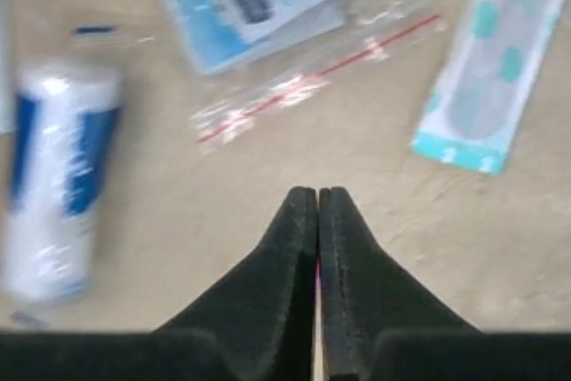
Width-wise, the small bottle comes in at 2.8 cm.
The camera sees the small bottle at a depth of 23.1 cm.
The object referred to as the small bottle is roughly 8.3 cm long.
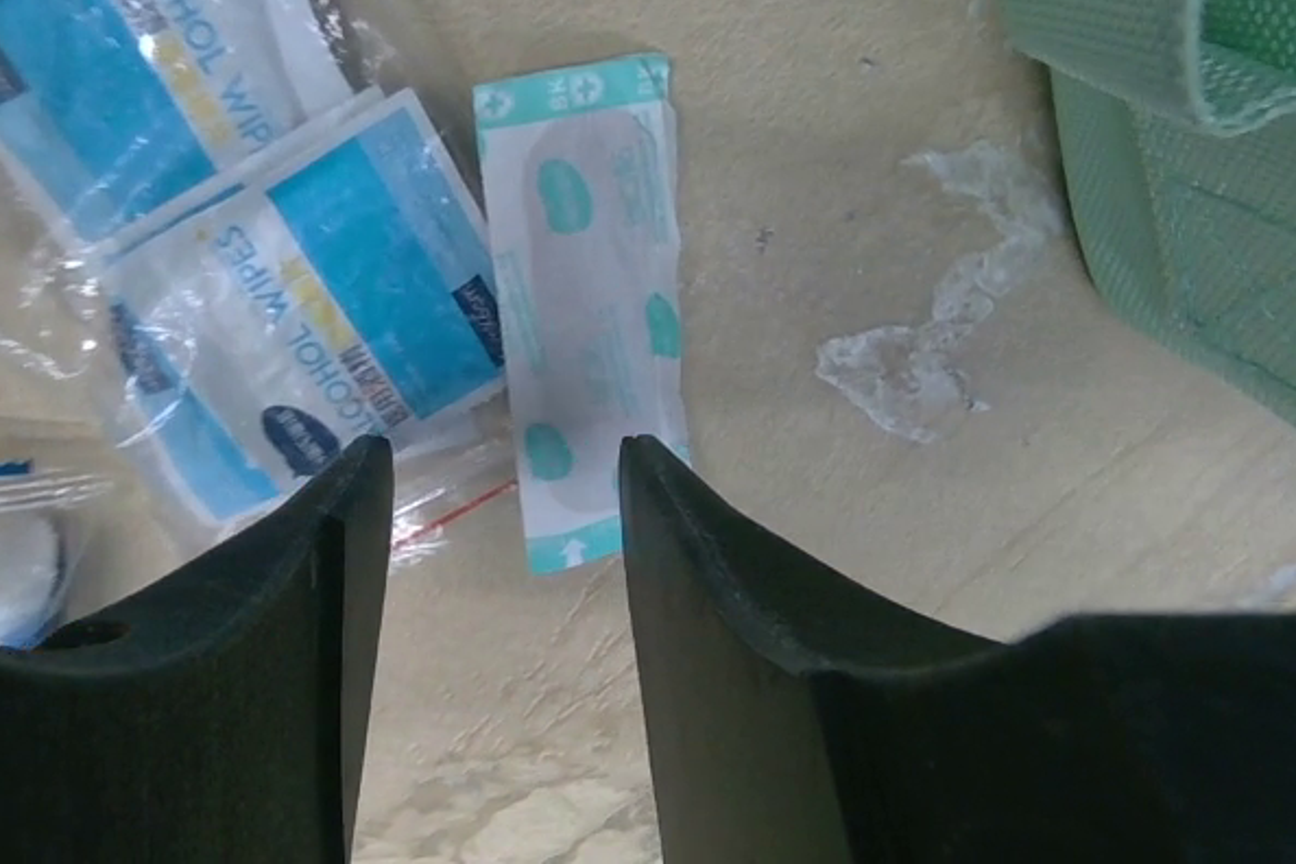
Width-wise, the plaster packet near (577, 123) comes in at 2.8 cm.
The camera sees the plaster packet near (577, 123) at a depth of 13.7 cm.
